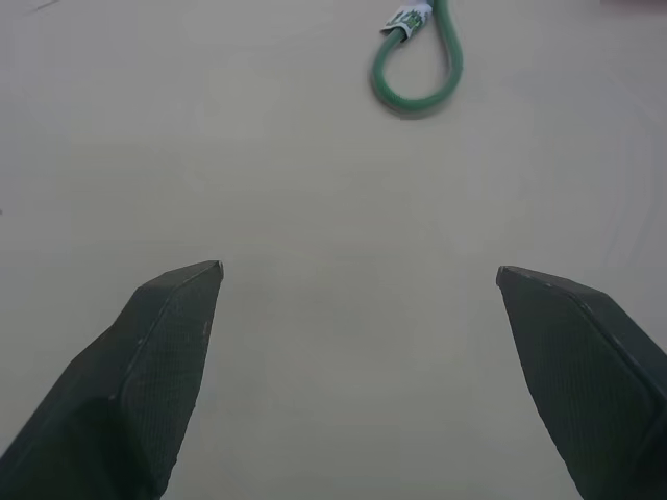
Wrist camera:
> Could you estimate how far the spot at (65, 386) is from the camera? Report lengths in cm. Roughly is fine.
approximately 6 cm
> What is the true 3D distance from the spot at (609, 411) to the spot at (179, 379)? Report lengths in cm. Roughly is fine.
approximately 7 cm
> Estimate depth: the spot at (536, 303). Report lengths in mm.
approximately 83 mm
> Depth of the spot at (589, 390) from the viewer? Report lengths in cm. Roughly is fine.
approximately 7 cm
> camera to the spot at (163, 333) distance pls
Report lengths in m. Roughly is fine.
approximately 0.07 m
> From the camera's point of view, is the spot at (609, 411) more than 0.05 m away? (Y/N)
Y
